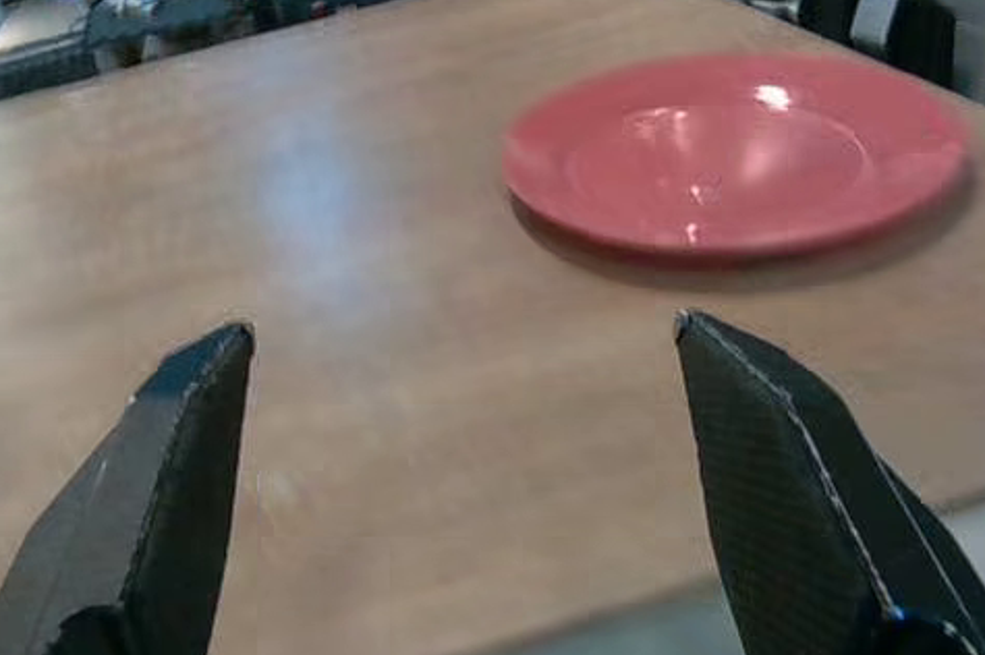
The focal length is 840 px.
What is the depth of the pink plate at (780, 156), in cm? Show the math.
Physical span ≈ 19.4 cm
Edges: (504, 156), (965, 156)
Span in pixels = 965 − 504 = 461 px
Distance from the camera = focal length × physical span / span in pixels = 840 × 19.4 / 461 = 35.3 cm
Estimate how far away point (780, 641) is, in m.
0.078
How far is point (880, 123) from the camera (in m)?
0.375
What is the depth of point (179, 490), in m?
0.077
